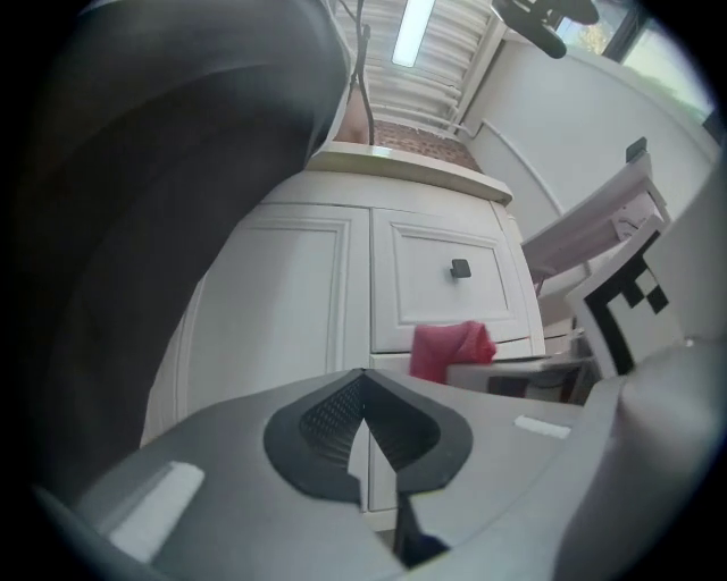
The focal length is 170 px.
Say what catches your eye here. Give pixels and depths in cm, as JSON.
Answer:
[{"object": "cloth", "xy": [450, 345], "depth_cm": 13.9}]

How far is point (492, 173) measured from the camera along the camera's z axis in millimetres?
1191

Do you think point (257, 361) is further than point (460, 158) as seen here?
No

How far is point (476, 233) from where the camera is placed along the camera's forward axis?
28.5 cm

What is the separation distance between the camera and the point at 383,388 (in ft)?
0.27

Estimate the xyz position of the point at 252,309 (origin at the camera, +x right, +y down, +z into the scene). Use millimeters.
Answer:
(-143, 29, 198)

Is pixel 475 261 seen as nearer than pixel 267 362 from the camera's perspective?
No

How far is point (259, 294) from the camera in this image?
20.5 cm

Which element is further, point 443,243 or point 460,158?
point 460,158

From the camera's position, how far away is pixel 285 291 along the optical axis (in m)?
0.21

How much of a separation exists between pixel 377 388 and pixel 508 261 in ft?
1.15

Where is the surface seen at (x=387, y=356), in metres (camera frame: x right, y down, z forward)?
(0.029, 0.084, 0.196)

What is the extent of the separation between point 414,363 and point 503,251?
30.0cm

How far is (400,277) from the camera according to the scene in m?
0.24

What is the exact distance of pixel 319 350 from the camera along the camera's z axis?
7.59 inches

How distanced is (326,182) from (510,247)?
0.39m

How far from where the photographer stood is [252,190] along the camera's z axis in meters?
0.17

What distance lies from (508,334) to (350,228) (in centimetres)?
30.4
